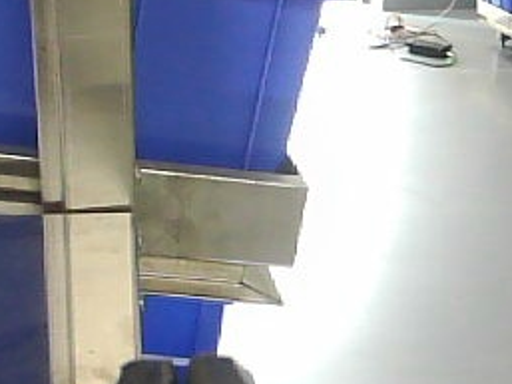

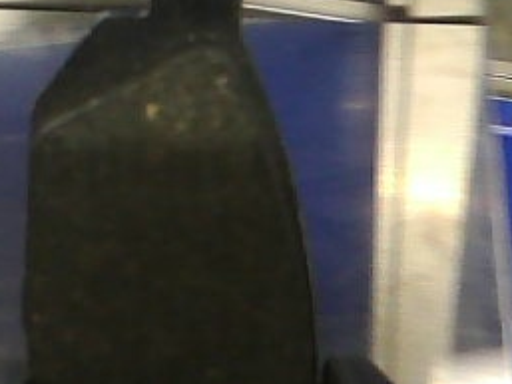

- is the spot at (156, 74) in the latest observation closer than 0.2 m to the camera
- yes
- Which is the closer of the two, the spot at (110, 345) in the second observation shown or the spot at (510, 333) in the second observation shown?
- the spot at (110, 345) in the second observation shown
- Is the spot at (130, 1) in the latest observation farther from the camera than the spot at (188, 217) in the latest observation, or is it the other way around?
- the spot at (130, 1) in the latest observation
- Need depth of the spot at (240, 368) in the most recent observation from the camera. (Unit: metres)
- approx. 0.11 m
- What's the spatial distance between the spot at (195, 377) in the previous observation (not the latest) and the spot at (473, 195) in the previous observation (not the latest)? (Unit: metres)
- approx. 2.96 m
